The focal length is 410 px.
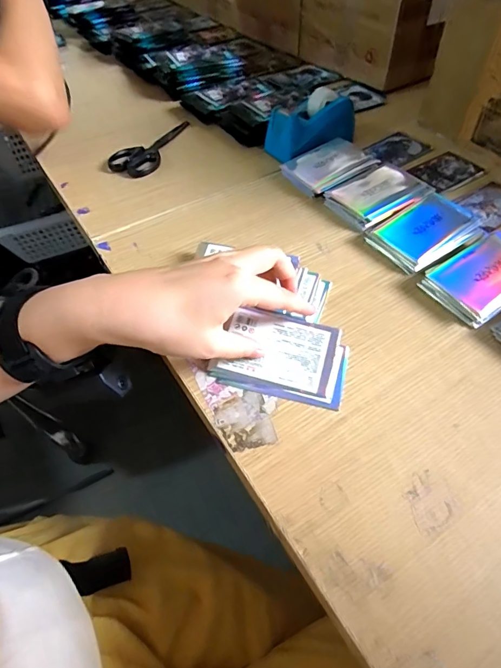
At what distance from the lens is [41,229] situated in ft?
2.186

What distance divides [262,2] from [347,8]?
24.5cm

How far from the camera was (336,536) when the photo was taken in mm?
253

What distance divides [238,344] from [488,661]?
0.226 meters

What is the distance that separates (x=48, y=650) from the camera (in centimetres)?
28.3

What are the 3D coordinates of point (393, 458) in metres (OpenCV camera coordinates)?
(0.098, 0.085, 0.282)

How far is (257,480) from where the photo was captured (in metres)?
0.275

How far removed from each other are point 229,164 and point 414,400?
0.368 meters

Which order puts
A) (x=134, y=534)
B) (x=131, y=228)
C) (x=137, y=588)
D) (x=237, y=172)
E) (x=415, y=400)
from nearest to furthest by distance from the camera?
1. (x=415, y=400)
2. (x=137, y=588)
3. (x=134, y=534)
4. (x=131, y=228)
5. (x=237, y=172)

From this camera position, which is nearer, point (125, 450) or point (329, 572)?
point (329, 572)

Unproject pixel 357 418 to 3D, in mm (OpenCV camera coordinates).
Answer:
(78, 62, 301)

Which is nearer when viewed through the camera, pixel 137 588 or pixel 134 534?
pixel 137 588

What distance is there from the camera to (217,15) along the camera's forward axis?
0.871 meters

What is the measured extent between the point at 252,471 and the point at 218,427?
40 mm

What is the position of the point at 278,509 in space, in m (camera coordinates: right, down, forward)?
(0.018, 0.112, 0.263)

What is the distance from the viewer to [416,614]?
0.228 meters

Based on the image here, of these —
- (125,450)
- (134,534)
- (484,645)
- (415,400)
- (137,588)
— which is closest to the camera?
(484,645)

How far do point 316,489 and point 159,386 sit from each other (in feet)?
2.858

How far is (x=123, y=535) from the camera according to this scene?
386 mm

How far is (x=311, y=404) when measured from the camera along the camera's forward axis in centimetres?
30.8

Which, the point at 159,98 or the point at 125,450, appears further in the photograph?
the point at 125,450

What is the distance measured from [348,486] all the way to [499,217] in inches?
13.72

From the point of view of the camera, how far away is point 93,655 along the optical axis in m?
0.293
